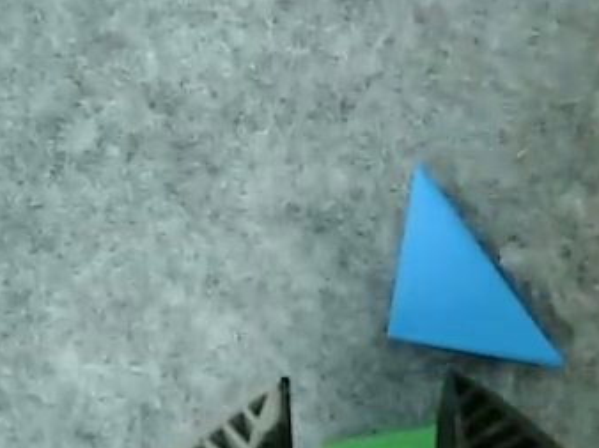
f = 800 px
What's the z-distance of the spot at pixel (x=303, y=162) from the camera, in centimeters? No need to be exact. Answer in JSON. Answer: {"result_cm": 17}
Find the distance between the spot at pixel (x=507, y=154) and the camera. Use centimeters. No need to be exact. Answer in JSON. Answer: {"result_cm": 17}
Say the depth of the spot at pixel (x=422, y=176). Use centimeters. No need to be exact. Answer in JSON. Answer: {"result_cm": 16}
